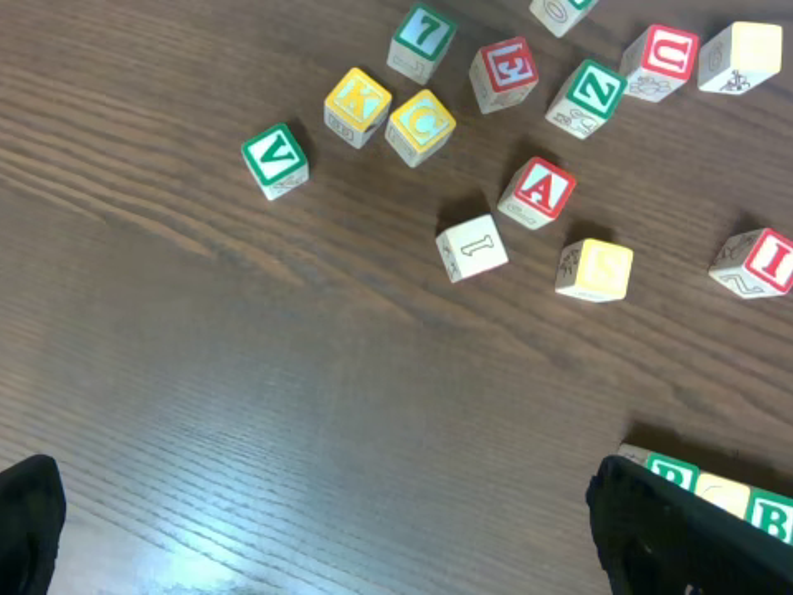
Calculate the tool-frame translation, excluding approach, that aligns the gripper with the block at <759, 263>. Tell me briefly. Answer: It's 25.6 centimetres right and 4.6 centimetres down.
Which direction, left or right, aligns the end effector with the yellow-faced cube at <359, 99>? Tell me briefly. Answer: right
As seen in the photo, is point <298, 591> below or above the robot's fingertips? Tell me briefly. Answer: In the photo, point <298, 591> is below the robot's fingertips.
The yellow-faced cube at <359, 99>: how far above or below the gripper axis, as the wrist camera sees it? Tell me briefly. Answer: The yellow-faced cube at <359, 99> is 3.8 centimetres up.
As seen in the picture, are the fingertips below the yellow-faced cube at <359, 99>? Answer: Yep.
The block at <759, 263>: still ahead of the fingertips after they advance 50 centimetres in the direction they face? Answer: Nope.
